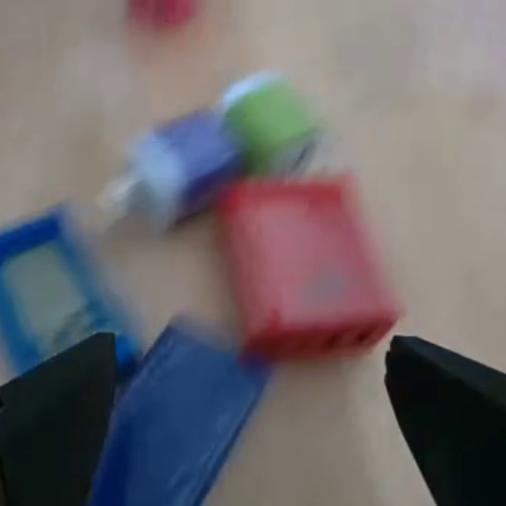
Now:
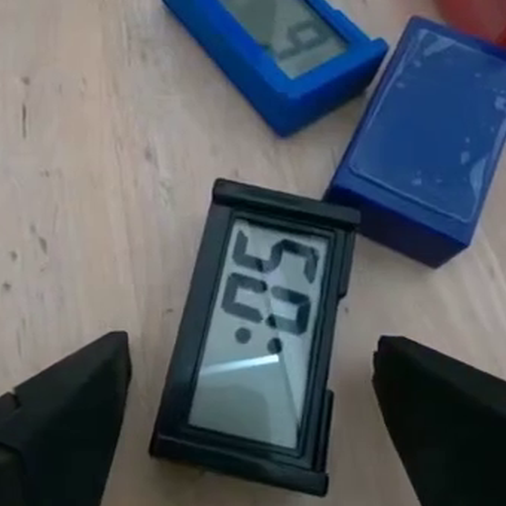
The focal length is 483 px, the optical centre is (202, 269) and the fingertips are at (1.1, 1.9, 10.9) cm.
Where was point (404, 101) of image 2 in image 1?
[150, 400]
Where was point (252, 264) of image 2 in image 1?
out of view
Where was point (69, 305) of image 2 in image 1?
out of view
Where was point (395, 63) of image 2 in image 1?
[145, 364]
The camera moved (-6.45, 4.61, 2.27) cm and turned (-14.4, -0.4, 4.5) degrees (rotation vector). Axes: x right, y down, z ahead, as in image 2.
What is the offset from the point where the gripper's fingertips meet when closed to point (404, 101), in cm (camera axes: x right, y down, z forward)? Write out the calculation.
Same point in image 1: (150, 400)
Lens distortion: small
Without the rotation = (150, 400) rotated by (14.4, 0.4, -4.5) degrees = (161, 279)
Shift in x = 161 − 404 = -243 px
Pixels from centre = 161 − 202 = -41 px
Depth = (focal length × move right − pixels from centre × move ahead) / shift = (483 × (-6.45) − (-41) × 2.27) / (-243) = (-3115.35 − (-93.07)) / (-243) = -3022.28 / (-243) = 12.4 cm
Right of the camera = (x − centre x) × depth / focal length = (404 − 202) × 12.4 / 483 = 5.2 cm
Down from the camera = (y − centre y) × depth / focal length = (101 − 269) × 12.4 / 483 = -4.3 cm
From the fingertips = (right, down, depth) − fingertips = (5.2, -4.3, 12.4) − (1.1, 1.9, 10.9) = (4.1, -6.2, 1.5) cm
Is that point where the fingertips would close? no
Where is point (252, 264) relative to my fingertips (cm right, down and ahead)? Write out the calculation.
Same point in image 1: out of view, so can't triangulate
Estimated depth ≈ 10.9 cm
Right of the camera = (x − centre x) × depth / focal length = (252 − 202) × 10.9 / 483 = 1.1 cm
Down from the camera = (y − centre y) × depth / focal length = (264 − 269) × 10.9 / 483 = -0.1 cm
From the fingertips = (right, down, depth) − fingertips = (1.1, -0.1, 10.9) − (1.1, 1.9, 10.9) = (0.0, -2.0, 0.0) cm
Is that point where the fingertips would close? no
